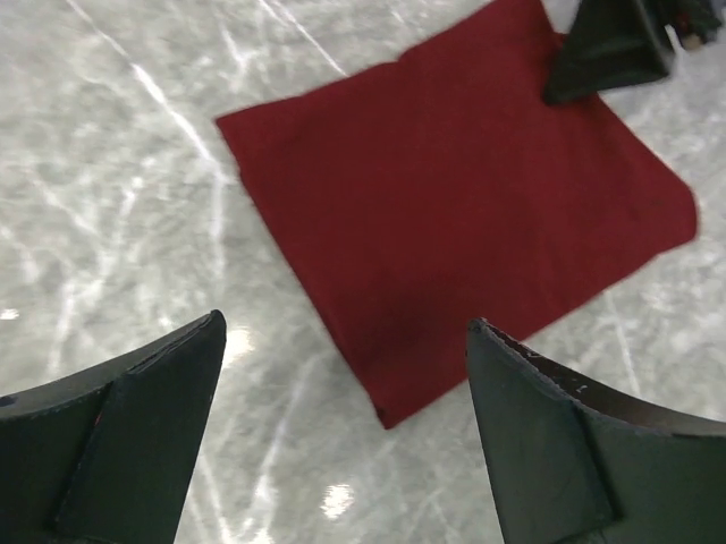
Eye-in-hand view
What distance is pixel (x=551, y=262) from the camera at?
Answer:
~30.1 cm
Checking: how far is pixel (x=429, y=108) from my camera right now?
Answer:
~30.0 cm
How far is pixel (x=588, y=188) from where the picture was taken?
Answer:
~31.5 cm
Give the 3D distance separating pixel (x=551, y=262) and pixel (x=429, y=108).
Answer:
~13.4 cm
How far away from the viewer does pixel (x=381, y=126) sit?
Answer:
~29.3 cm
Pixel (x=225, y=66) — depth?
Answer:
~29.7 cm
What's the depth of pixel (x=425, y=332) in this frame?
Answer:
~27.9 cm
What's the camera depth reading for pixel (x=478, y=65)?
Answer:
~31.2 cm
